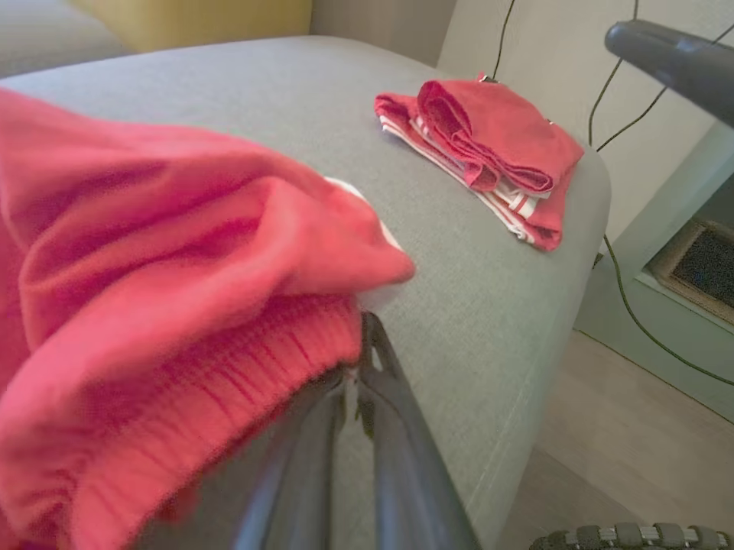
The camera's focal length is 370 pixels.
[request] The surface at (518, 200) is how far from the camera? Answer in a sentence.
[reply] The camera sees the surface at (518, 200) at a depth of 30 cm.
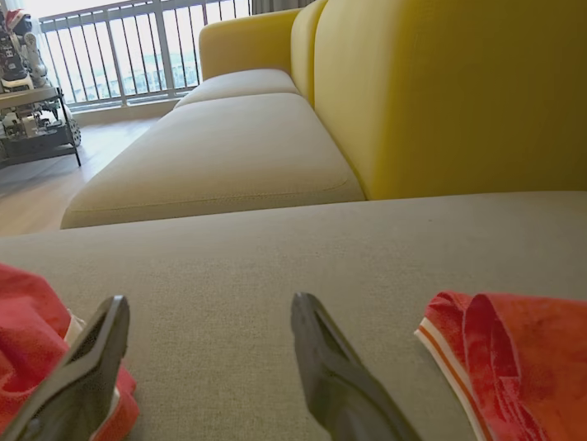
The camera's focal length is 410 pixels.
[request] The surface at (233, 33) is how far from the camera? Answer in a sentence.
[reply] The camera sees the surface at (233, 33) at a depth of 290 cm.
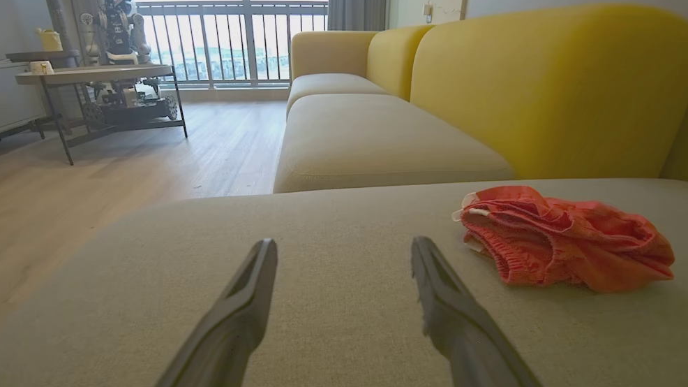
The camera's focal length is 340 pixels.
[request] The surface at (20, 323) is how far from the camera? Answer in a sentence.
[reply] The camera sees the surface at (20, 323) at a depth of 30 cm.
